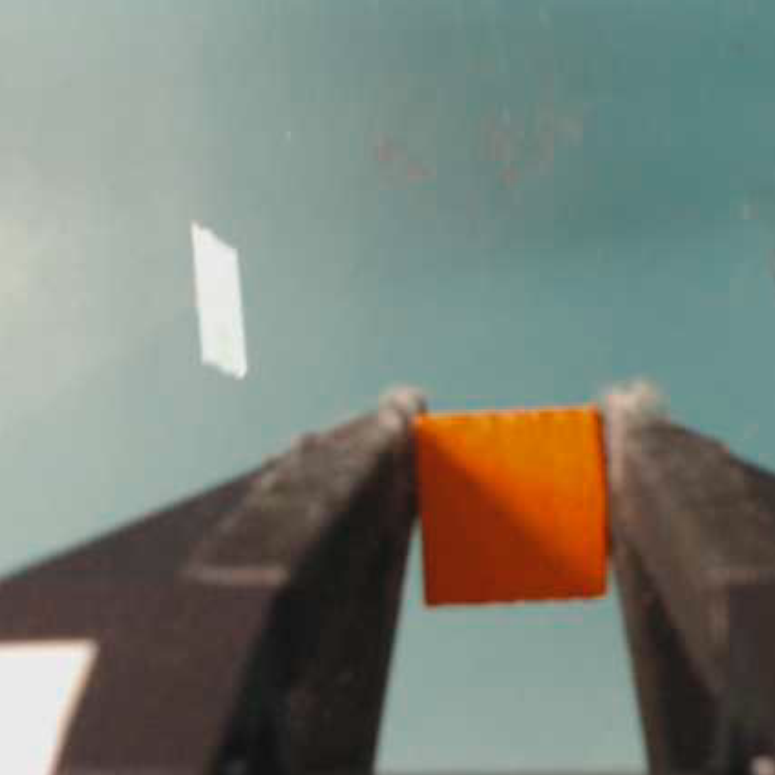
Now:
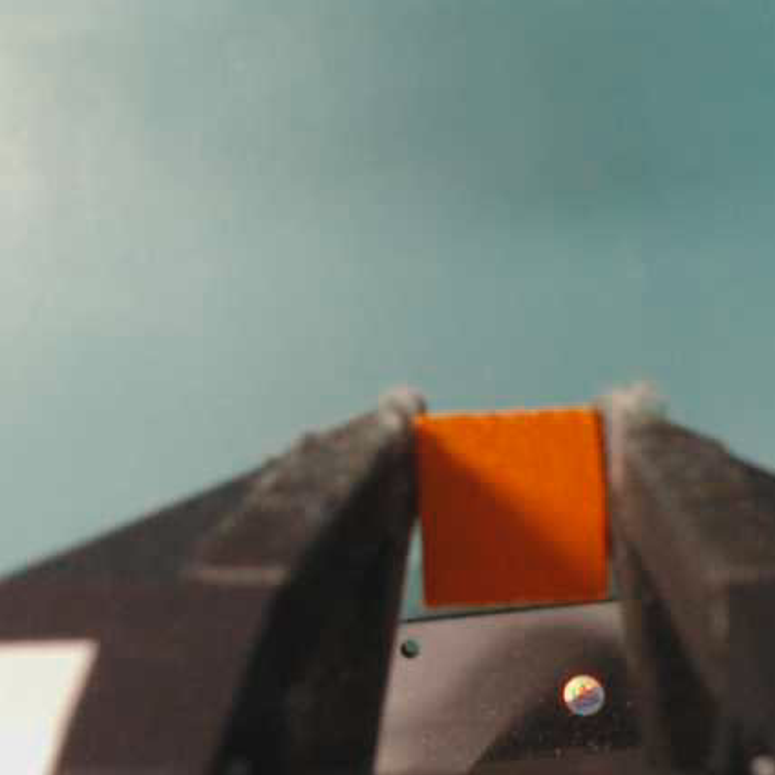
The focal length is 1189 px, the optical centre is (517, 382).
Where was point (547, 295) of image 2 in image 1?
out of view
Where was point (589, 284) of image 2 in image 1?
out of view
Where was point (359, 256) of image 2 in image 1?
out of view
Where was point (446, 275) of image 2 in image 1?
out of view
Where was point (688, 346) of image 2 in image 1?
out of view
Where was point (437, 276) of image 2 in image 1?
out of view
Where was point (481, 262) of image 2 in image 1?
out of view
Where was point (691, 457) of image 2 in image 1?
on the gripper
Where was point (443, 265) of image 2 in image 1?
out of view
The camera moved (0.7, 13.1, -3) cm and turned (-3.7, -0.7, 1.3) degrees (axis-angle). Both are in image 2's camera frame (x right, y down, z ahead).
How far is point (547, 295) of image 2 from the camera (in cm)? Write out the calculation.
Match in image 1: out of view, so can't triangulate
Estimated depth ~ 34.0 cm
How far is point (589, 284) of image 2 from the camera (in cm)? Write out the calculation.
Match in image 1: out of view, so can't triangulate
Estimated depth ~ 34.0 cm
